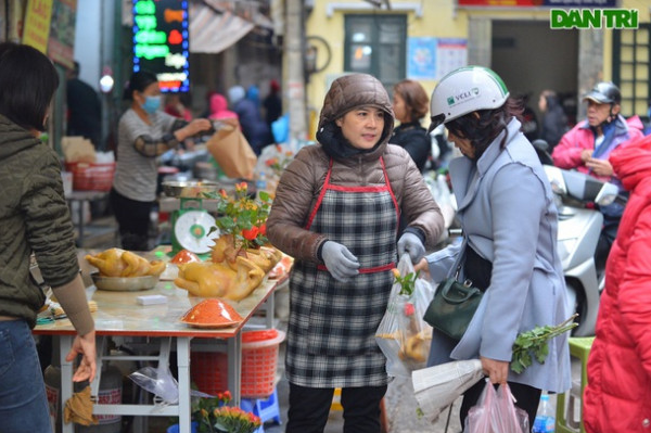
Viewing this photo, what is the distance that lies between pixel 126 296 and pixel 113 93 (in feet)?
63.8

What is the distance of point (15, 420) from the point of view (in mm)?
5921

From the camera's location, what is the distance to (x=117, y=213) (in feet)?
49.8

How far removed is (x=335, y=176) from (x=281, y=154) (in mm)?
9439

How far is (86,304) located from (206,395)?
9.81 feet

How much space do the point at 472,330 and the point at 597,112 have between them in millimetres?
7881

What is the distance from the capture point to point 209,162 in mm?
24736

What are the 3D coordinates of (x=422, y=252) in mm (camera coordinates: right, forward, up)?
(415, 7646, -153)

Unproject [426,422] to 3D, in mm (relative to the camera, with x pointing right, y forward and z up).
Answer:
(634, 11184, -1288)

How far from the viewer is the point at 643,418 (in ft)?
19.1

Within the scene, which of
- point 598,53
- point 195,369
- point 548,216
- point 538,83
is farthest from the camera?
point 538,83

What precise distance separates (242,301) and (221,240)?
605 millimetres

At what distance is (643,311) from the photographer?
5.41 metres

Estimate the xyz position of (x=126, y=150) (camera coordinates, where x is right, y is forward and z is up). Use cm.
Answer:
(-166, 1489, 55)

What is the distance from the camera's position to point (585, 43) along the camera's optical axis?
25.3 m

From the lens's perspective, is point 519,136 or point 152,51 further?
point 152,51

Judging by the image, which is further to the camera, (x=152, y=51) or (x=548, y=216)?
(x=152, y=51)

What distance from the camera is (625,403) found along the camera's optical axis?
5.87m

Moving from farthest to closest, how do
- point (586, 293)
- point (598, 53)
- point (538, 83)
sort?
point (538, 83) > point (598, 53) > point (586, 293)

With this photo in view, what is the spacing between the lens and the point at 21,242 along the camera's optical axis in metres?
5.85

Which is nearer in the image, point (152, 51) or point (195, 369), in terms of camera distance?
point (195, 369)

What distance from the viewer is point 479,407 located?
6462 millimetres

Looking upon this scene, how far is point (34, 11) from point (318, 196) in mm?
4235
